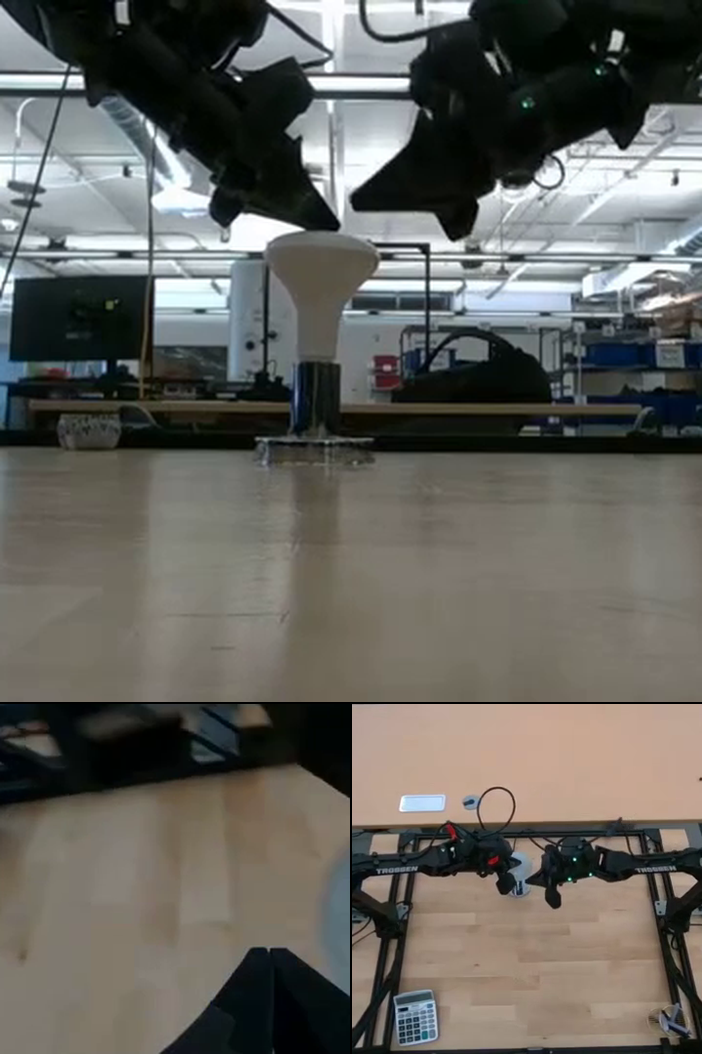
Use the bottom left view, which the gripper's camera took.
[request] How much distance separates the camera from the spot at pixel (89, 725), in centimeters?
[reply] Around 11.9 centimeters.
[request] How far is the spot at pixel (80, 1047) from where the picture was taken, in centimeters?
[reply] Around 31.0 centimeters.
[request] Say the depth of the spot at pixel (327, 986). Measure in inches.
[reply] Around 3.1 inches.
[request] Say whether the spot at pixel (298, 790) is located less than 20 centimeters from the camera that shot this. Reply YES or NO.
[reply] NO.
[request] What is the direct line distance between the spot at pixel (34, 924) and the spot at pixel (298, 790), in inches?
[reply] Around 11.6 inches.
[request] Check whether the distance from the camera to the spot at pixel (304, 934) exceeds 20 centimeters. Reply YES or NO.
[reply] YES.
